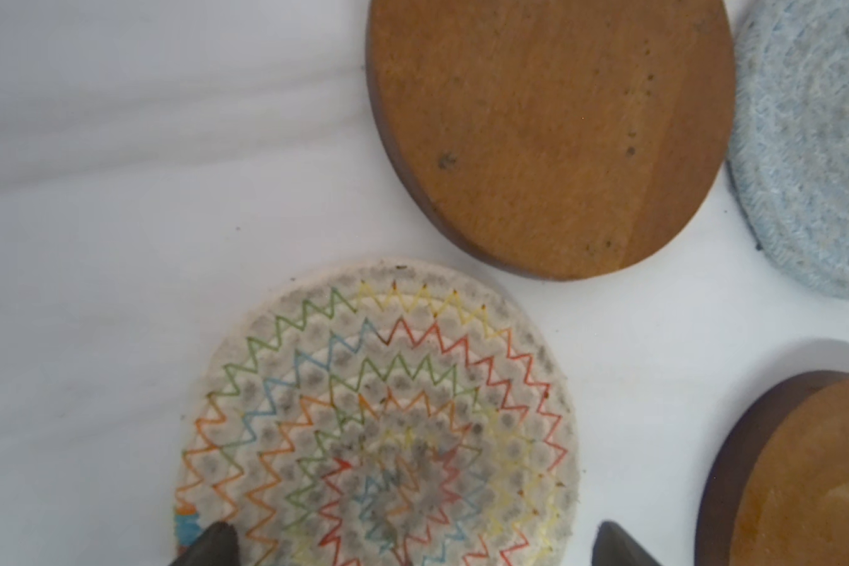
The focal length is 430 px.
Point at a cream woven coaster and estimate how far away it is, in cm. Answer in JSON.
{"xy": [379, 437], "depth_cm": 10.2}
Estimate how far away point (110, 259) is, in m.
0.095
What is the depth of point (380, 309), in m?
0.103
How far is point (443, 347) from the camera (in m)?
0.104
